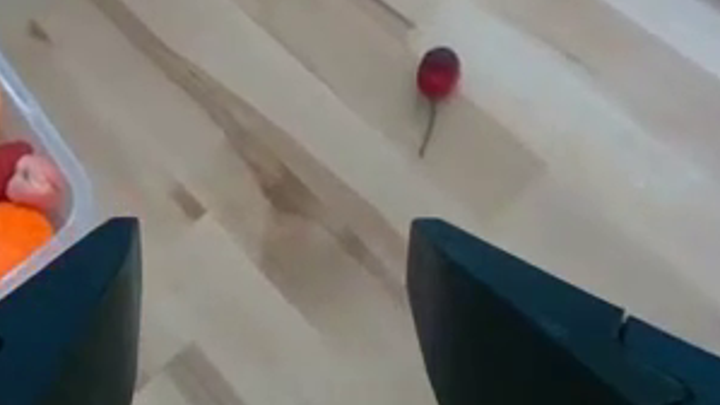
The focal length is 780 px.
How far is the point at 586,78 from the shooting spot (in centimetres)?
39.9

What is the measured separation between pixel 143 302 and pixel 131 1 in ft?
0.572

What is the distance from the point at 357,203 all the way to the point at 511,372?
296 mm

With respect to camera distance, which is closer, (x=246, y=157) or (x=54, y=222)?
(x=54, y=222)

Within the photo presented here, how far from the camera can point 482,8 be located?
0.415 meters

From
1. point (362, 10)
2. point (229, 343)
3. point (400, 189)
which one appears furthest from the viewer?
point (362, 10)

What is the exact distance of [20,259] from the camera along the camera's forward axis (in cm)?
33.6

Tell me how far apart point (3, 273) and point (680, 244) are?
295 mm

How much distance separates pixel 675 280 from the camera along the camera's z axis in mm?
364

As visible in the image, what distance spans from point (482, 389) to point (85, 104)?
0.358 meters

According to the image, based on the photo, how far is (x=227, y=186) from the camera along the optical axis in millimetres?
385

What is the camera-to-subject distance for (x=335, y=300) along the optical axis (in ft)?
1.196

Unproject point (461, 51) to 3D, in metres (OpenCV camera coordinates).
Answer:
(0.050, -0.077, 0.406)

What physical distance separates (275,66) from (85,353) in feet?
1.136

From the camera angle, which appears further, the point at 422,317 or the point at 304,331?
the point at 304,331

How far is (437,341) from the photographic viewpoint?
0.333ft

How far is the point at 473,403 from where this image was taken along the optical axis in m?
0.094

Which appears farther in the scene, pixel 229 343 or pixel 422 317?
pixel 229 343

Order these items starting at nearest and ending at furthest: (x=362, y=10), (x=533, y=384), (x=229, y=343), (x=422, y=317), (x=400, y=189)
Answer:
(x=533, y=384)
(x=422, y=317)
(x=229, y=343)
(x=400, y=189)
(x=362, y=10)

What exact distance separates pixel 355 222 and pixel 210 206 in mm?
70

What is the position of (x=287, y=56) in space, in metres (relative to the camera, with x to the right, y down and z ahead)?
(-0.038, -0.077, 0.410)

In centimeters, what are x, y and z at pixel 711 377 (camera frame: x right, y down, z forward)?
(2.8, 1.4, 7.2)

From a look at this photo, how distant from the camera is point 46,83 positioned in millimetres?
409
